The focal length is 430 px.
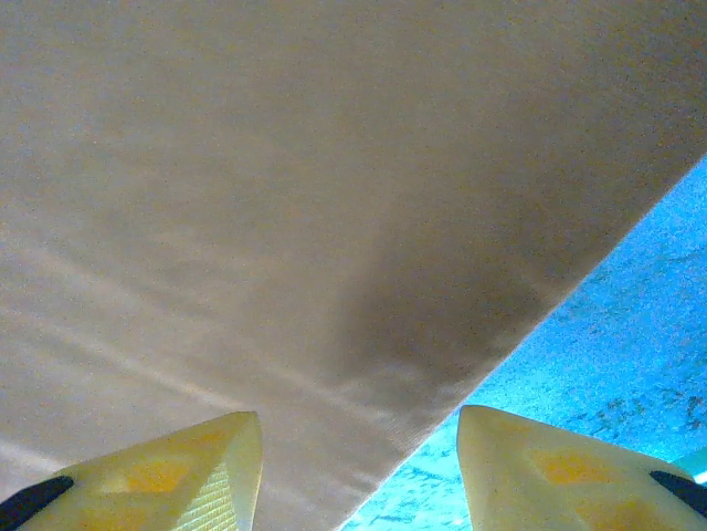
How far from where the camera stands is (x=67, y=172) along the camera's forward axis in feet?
0.323

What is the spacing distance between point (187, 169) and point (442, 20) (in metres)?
0.059

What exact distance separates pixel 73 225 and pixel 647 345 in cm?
14.3

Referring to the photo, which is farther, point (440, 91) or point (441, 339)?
point (441, 339)

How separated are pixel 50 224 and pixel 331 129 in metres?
0.079

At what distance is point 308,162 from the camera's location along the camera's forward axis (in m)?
0.087

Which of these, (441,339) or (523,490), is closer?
(523,490)

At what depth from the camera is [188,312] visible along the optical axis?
0.120m

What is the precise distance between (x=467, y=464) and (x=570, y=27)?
0.081 metres

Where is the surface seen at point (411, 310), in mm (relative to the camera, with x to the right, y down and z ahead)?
(14, 11, 106)

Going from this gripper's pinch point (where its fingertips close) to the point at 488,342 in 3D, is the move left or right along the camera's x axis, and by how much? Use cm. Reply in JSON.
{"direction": "right", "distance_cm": 3.2}

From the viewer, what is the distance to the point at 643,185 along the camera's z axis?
7.9cm

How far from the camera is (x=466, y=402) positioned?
0.403ft

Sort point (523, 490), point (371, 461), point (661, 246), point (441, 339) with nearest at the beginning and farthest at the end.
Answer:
point (523, 490), point (661, 246), point (441, 339), point (371, 461)

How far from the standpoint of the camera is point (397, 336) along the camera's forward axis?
112 millimetres

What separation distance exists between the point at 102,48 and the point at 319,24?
0.043 metres

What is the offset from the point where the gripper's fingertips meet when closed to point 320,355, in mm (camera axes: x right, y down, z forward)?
(-11, -10, 27)

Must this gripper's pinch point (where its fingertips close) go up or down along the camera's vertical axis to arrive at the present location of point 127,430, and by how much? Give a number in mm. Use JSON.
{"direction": "down", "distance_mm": 28}

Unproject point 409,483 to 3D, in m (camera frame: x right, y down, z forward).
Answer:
(0.019, 0.078, 0.154)

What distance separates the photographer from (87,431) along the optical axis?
0.560 feet

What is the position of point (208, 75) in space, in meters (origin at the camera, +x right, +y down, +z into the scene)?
(-0.028, -0.036, 0.080)

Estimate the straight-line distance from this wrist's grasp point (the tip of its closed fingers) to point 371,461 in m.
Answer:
0.064

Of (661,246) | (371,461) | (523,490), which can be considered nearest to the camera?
(523,490)

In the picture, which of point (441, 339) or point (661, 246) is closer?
point (661, 246)

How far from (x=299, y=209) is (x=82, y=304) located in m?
0.078

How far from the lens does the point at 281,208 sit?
9.5 cm

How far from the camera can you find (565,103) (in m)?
0.073
